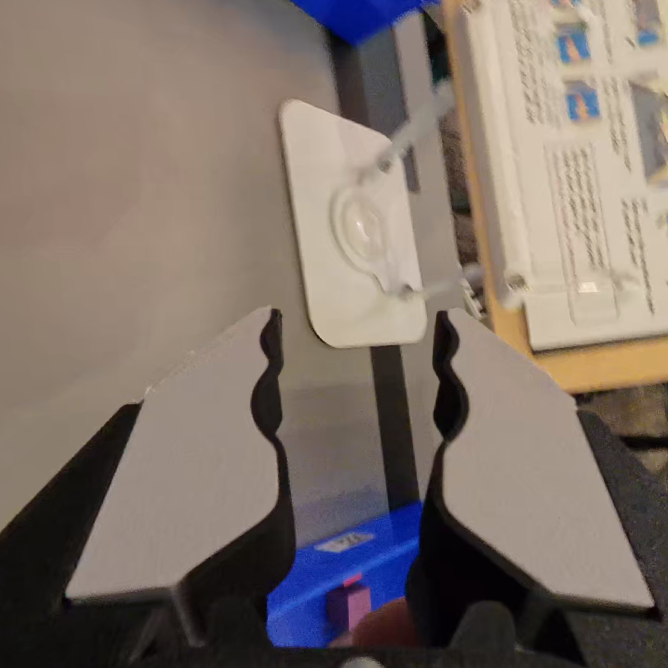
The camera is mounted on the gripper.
how far away is point x=546, y=423 from the camera in this shot
Roughly 8.6 cm from the viewpoint.

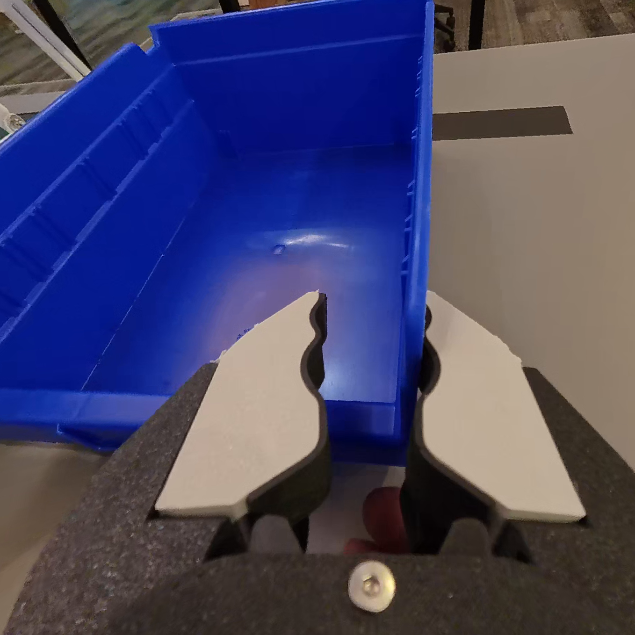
how far away is point x=105, y=261 from the camera in this shot
Roughly 25.4 cm from the viewpoint.

